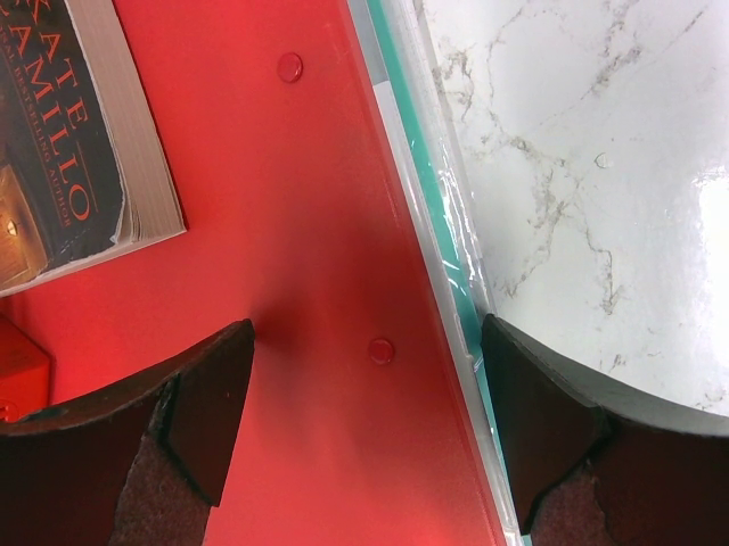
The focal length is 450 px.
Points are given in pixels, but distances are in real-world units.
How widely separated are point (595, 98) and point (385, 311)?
0.094 metres

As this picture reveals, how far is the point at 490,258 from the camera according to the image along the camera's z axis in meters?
0.156

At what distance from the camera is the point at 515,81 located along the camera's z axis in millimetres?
143

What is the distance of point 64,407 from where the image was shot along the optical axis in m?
0.079

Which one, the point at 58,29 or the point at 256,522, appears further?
the point at 256,522

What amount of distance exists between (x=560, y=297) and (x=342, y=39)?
0.360ft

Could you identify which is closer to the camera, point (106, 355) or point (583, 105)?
point (583, 105)

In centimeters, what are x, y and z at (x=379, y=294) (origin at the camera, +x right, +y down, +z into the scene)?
(0.3, 0.6, 14.7)

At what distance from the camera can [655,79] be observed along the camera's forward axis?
13.2cm

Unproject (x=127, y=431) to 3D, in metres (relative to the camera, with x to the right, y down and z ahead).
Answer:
(-0.040, 0.026, 0.073)

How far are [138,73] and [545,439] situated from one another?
172 millimetres

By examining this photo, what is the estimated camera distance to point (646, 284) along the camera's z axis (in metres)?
0.143

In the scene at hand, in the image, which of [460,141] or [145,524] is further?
[460,141]

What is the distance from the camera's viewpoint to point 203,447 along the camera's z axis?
0.104 meters

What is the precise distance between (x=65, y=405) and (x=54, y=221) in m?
0.110

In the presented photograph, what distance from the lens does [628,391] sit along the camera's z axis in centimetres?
8.6

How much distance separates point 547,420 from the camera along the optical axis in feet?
0.311
